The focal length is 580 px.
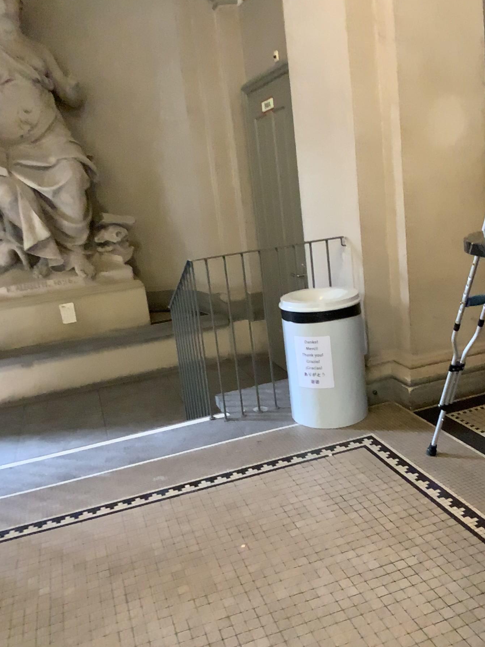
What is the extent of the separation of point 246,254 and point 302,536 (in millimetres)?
1711

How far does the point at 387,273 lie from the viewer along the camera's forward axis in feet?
11.0

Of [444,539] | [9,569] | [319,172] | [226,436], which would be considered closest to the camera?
[444,539]

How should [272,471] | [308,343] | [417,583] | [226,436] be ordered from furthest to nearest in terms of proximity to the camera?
[226,436], [308,343], [272,471], [417,583]

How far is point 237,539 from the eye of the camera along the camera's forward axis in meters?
2.35

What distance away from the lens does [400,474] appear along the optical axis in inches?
105

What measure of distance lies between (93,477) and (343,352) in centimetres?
147

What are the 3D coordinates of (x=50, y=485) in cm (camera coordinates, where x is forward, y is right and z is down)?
(297, -98, 82)

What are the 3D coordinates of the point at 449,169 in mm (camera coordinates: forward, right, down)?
(3232, 1160, -859)

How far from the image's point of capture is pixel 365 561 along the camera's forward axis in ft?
6.96

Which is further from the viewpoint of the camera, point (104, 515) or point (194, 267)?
point (194, 267)

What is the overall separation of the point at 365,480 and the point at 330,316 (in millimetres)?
861

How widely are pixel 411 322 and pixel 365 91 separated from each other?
1.32 meters

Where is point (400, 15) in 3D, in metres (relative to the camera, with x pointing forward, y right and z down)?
(2.99, 0.82, -1.60)

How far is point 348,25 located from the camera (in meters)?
3.11

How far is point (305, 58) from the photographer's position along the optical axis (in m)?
3.55

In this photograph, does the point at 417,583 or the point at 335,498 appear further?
the point at 335,498

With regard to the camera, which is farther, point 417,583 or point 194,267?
point 194,267

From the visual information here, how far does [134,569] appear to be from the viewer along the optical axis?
2.24 meters

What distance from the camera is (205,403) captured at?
366 cm

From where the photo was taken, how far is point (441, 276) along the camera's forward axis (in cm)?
333

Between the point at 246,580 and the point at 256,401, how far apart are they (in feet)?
5.41

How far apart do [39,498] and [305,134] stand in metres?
2.60
